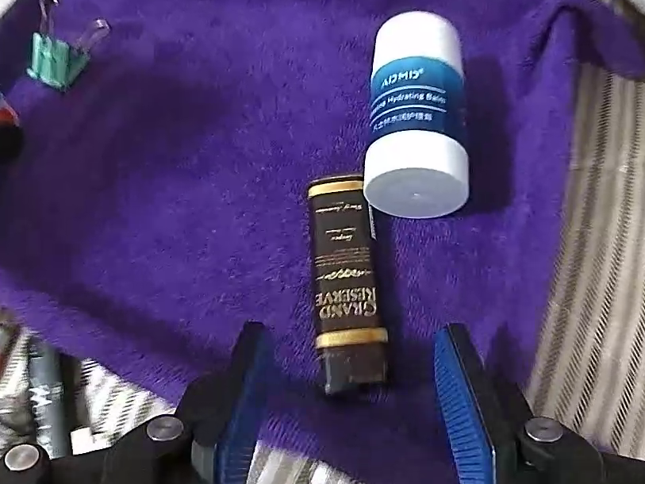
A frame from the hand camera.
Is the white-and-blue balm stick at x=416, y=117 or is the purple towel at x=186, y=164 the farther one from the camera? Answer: The purple towel is further.
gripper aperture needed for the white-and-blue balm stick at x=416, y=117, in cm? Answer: Roughly 3.3 centimeters.
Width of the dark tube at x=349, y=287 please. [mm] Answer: It measures about 22 millimeters.
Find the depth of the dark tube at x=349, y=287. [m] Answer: It's 0.159 meters away.
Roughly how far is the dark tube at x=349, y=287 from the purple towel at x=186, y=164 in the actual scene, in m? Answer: I get 0.094 meters.
